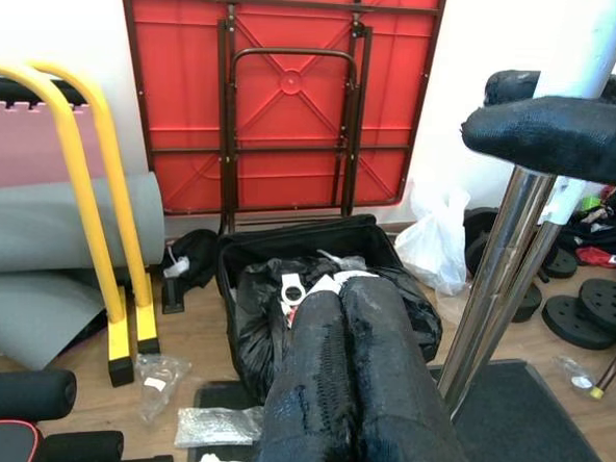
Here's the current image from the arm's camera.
Q1. Need depth of pixel (274,93) from the camera. Use millimetres. Number only.
A1. 1134

Q2. How far does the camera sit from pixel (329,87)? Use millimetres. Number only.
A2. 1165

Q3. How far is pixel (495,135) from pixel (28,352)? Use millimetres. Number only.
A3. 1092

Q4. How distant is pixel (274,93) from pixel (329,87)? Use millimetres. Number only.
A4. 156

Q5. From where this photo was taken, how far away is pixel (150,224)? Use millimetres. Number only.
A5. 1062

Q6. Quick check: how far is pixel (176,325) from pixel (150,224)? Use millimetres. Number only.
A6. 278

Q7. Need the camera-distance difference: pixel (176,325) minus pixel (495,135). Use millimetres. Number only.
A7. 976

